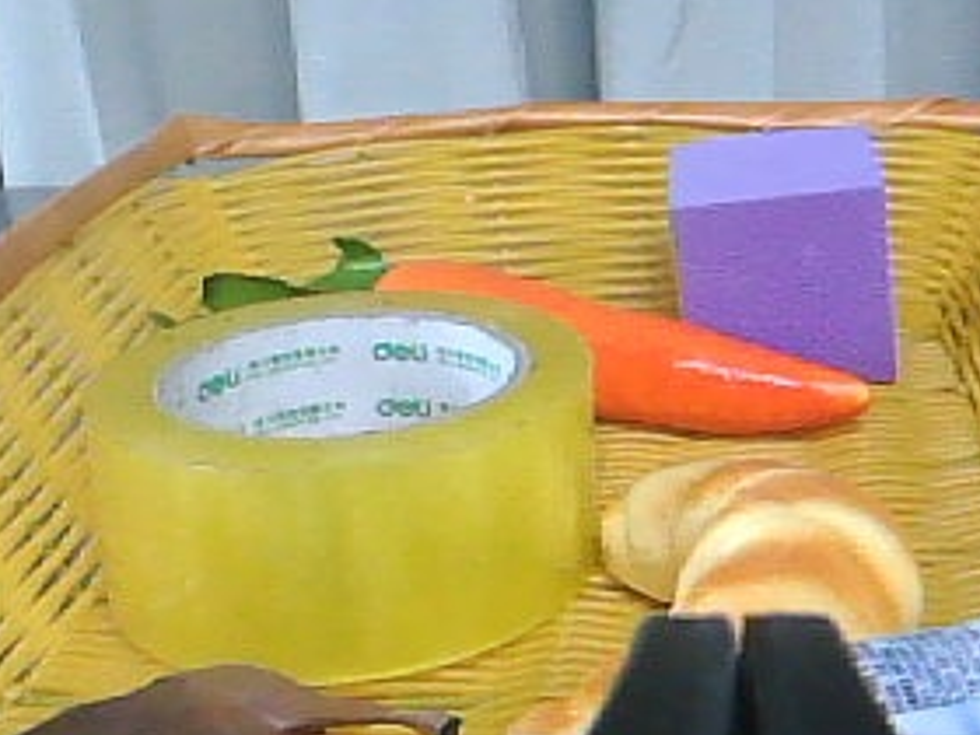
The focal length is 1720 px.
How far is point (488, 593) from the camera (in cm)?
35.4
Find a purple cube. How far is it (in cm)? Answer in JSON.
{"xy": [771, 211], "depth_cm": 46.5}
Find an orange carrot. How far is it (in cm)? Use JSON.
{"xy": [670, 376], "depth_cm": 45.4}
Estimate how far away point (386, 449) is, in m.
0.339
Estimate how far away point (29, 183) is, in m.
0.740
